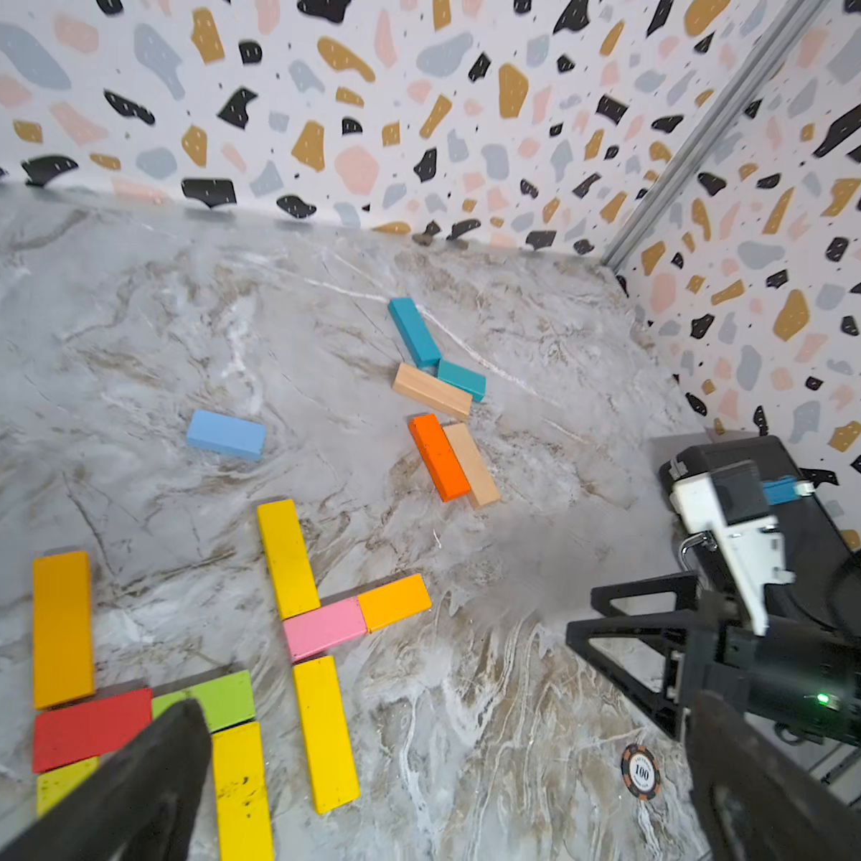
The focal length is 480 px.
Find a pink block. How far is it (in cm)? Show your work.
Location: (335, 623)
Opposite edges: (288, 642), (362, 615)
Size in the image = √((362 - 288)² + (642 - 615)²) = 79 px
Real size ≈ 5.7 cm
Depth = focal length · real size / size in the image = 480 · 5.7 / 79 = 34.6 cm
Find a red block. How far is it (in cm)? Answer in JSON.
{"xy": [82, 730], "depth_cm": 29.2}
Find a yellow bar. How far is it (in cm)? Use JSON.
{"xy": [316, 674], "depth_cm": 35.5}
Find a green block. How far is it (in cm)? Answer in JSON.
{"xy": [225, 694], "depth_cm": 32.8}
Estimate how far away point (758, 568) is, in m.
0.280
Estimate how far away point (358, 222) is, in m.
0.650
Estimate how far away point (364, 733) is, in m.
0.362
